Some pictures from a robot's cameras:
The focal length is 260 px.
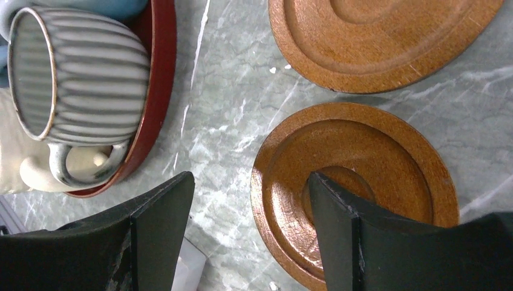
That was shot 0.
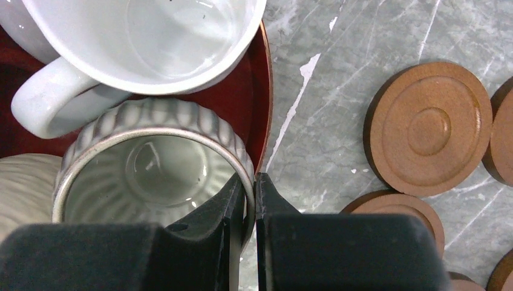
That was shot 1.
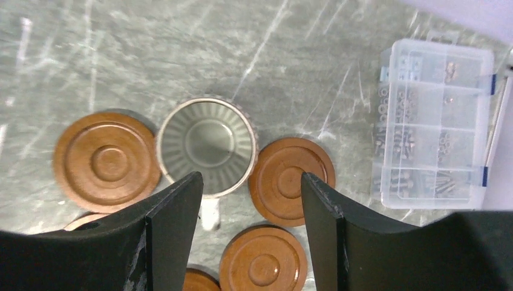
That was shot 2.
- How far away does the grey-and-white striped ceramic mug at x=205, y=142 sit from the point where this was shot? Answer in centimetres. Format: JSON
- {"answer_cm": 30.0}
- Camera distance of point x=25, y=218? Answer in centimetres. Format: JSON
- {"answer_cm": 27.9}
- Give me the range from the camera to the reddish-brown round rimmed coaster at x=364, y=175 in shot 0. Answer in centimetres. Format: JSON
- {"answer_cm": 13.5}
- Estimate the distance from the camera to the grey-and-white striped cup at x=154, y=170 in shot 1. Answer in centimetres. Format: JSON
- {"answer_cm": 16.9}
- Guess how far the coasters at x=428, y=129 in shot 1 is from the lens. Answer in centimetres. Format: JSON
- {"answer_cm": 21.6}
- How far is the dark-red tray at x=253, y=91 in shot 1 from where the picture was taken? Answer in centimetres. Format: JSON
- {"answer_cm": 19.1}
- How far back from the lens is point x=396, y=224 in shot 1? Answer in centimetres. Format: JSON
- {"answer_cm": 3.4}
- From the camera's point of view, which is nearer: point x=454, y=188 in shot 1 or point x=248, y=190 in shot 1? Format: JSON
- {"answer": "point x=248, y=190 in shot 1"}
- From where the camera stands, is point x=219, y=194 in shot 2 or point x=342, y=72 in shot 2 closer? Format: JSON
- {"answer": "point x=219, y=194 in shot 2"}
